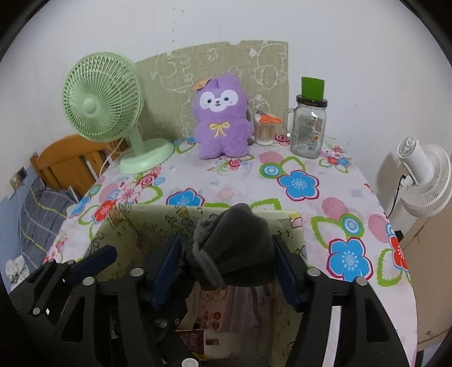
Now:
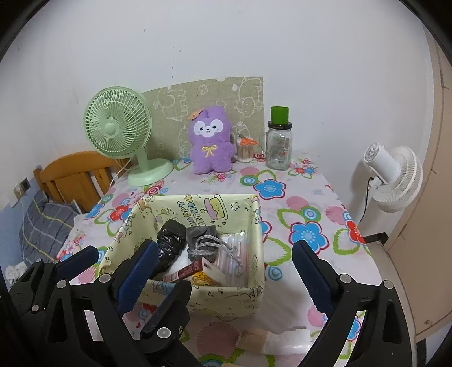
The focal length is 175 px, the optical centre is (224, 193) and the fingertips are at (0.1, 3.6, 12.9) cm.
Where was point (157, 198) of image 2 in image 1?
[136, 207]
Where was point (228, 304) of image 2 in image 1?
out of view
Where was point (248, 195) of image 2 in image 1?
[286, 212]
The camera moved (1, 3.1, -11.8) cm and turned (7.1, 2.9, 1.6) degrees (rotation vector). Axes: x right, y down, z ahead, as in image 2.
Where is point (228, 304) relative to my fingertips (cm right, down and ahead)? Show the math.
Same point in image 1: out of view, so can't triangulate
Depth by eye ~ 15.7 cm
Right of the camera ~ 0.4 cm
Down from the camera ~ 11.7 cm
From the fingertips = (right, down, depth) - fingertips = (0.4, 11.7, 15.7) - (0.1, 3.6, 12.9) = (0.3, 8.1, 2.8) cm
Between the fingers? no
